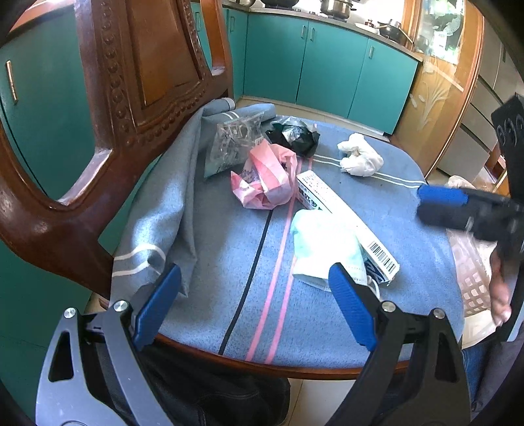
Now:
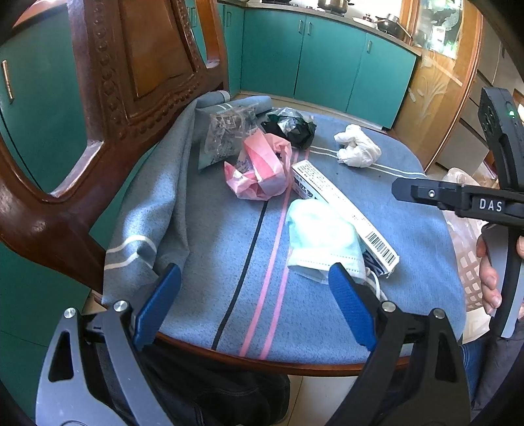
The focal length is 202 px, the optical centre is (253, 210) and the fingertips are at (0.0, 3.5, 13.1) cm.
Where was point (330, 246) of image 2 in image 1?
[333, 255]
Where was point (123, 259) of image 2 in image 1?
[132, 267]
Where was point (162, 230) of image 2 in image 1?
[171, 239]
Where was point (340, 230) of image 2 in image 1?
[342, 239]
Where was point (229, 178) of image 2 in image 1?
[235, 188]
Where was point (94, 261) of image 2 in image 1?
[100, 267]
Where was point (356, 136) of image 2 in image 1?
[359, 145]
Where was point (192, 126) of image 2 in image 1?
[198, 135]
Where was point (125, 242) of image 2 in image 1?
[135, 250]
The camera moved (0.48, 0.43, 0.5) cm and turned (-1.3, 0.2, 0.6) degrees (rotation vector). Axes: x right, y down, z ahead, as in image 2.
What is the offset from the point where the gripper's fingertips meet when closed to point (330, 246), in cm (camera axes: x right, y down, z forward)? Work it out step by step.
Same point in image 1: (333, 255)
Lens distortion: small
Without the rotation = (333, 255) rotated by (1.3, -0.2, -0.6) degrees = (332, 249)
Shift in y = 249 - 246 = 3 px, too small to triangulate
Estimated depth ≈ 13.0 cm
Right of the camera ≈ 5.3 cm
Down from the camera ≈ 2.5 cm
Offset = (right, down, depth) - fingertips = (5.3, 2.5, 13.0) - (0.0, 3.5, 13.1) = (5.3, -1.0, -0.1) cm
Between the fingers? no
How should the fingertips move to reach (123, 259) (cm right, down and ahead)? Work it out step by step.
Same point in image 1: (132, 267)
Lens distortion: too large to triangulate
Estimated depth ≈ 11.4 cm
Right of the camera ≈ -8.9 cm
Down from the camera ≈ 3.3 cm
Offset = (right, down, depth) - fingertips = (-8.9, 3.3, 11.4) - (0.0, 3.5, 13.1) = (-8.9, -0.2, -1.7) cm
Between the fingers? no
